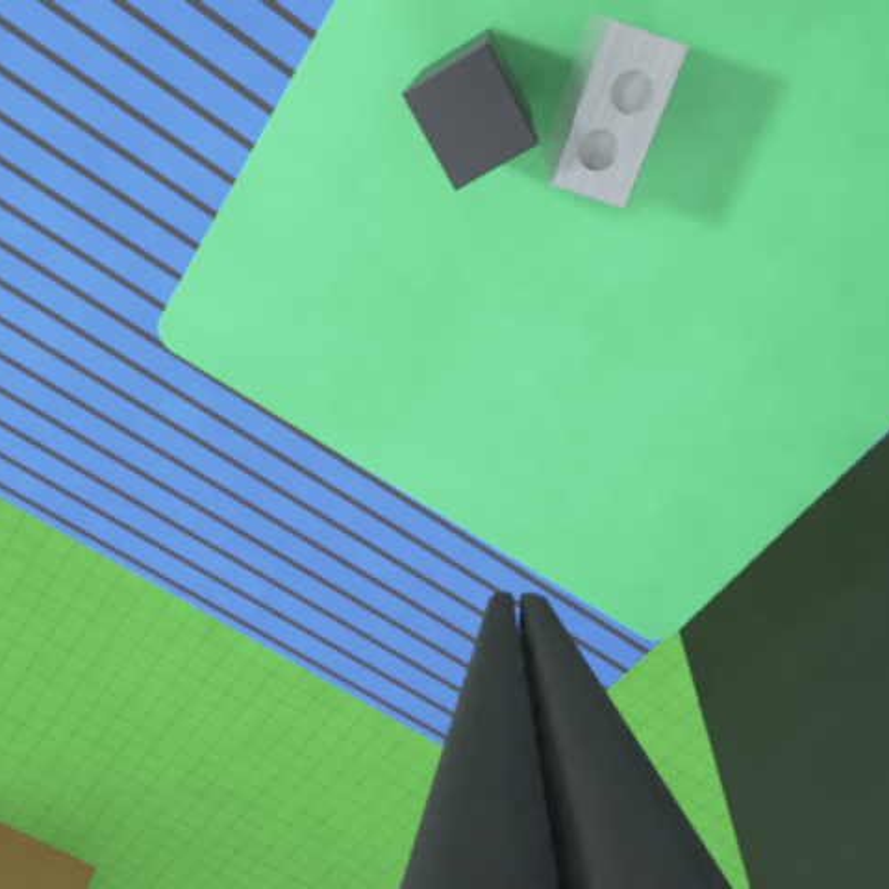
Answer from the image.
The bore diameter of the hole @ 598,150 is 0.7 inches.
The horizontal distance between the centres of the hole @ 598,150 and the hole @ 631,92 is 1.0 inches.
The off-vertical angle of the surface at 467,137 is 90°.
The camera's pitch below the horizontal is 62°.
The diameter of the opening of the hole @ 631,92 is 0.7 inches.
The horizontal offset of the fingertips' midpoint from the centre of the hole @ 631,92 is 2.2 inches.
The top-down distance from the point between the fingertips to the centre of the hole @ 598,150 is 1.5 inches.
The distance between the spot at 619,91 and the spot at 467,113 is 2.8 inches.
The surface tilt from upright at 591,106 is 89°.
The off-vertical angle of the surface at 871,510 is 0°.
